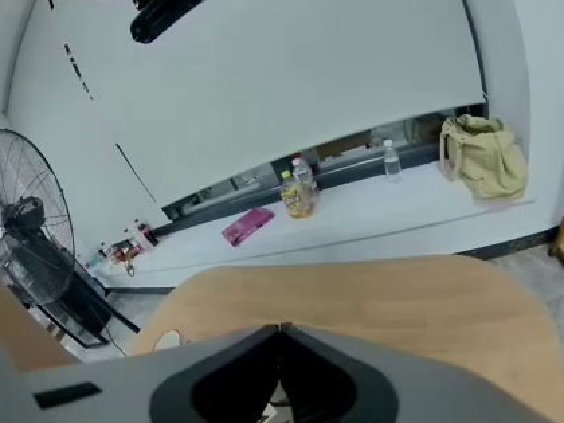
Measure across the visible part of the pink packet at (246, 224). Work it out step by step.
True span: about 24.1 cm
Opposite edges: (227, 241), (265, 209)
Span in the image = sqrt((265 - 227)^2 + (241 - 209)^2) = 50 px
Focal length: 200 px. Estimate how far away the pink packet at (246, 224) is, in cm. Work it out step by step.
Distance = focal length * true span / span in the image = 200 * 24.1 / 50 = 96.4 cm
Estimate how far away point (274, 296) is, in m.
0.478
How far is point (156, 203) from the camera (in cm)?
115.9
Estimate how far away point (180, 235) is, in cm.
131.2
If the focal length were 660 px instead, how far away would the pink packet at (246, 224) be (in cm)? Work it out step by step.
Distance = focal length * true span / span in the image = 660 * 24.1 / 50 = 318.1 cm
